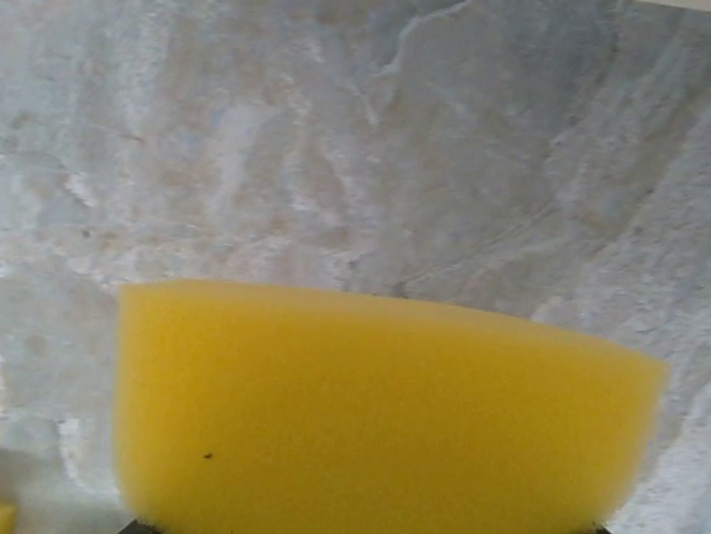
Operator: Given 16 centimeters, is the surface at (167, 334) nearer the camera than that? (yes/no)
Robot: Yes.
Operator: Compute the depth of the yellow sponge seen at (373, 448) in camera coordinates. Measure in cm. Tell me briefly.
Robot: About 7.9 centimeters from the camera.
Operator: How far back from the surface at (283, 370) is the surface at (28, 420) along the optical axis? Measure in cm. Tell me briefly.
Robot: Roughly 11.9 centimeters farther from the camera.
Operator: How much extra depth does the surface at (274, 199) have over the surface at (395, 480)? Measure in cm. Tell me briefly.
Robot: That's about 12.9 centimeters.
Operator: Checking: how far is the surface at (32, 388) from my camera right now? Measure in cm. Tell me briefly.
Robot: It's about 20.0 centimeters away.
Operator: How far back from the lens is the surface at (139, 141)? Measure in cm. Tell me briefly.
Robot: Close to 21.2 centimeters.
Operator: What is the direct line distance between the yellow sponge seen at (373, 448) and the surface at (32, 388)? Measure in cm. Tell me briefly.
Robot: It's about 16.9 centimeters.
